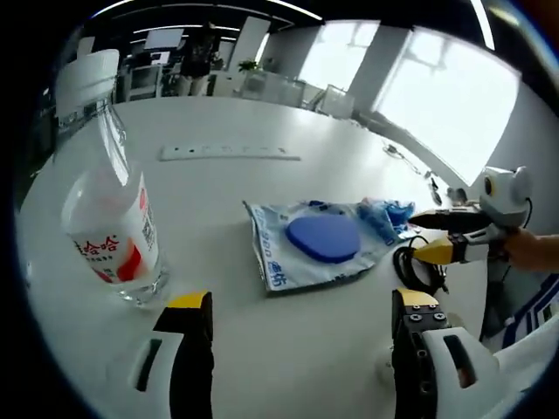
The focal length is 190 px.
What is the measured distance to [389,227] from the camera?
0.869ft

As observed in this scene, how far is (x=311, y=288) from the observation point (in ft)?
0.605

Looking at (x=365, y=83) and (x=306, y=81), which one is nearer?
(x=365, y=83)

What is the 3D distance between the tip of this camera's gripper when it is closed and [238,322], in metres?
0.064

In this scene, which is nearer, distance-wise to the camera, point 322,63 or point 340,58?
point 340,58

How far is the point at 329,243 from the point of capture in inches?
8.70

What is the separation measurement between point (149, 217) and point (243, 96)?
2252 millimetres

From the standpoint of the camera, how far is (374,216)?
28.2 cm

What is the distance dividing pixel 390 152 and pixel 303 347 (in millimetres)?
1064

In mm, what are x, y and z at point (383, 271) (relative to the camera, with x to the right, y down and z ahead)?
(123, 81, 235)

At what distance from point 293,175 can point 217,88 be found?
2738mm

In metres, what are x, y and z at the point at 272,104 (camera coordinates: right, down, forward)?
(-0.120, -0.538, 0.782)

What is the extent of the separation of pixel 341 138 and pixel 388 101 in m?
2.178

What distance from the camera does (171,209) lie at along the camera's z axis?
19.1 cm

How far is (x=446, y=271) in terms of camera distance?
0.292m

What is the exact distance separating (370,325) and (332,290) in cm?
6.3

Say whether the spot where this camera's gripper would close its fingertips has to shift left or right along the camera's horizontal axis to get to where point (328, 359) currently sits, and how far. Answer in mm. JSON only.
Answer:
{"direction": "right", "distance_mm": 32}

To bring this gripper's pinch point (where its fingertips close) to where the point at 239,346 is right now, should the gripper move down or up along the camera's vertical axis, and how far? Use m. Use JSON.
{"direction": "down", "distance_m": 0.058}

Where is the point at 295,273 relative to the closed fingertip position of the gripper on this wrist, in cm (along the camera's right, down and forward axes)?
(0.1, 0.8, 5.5)

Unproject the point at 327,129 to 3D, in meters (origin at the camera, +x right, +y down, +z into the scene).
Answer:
(0.131, -0.359, 0.715)

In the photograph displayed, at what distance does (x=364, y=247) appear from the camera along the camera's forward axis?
0.244 m

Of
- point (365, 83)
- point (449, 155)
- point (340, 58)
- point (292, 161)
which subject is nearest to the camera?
point (292, 161)

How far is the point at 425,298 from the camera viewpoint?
0.274ft

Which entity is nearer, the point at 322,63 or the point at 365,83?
the point at 365,83

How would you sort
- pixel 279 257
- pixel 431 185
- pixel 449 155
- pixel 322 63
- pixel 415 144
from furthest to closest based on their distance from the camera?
pixel 322 63, pixel 415 144, pixel 449 155, pixel 431 185, pixel 279 257

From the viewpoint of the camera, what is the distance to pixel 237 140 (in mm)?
371

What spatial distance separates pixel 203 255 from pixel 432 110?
258.9cm
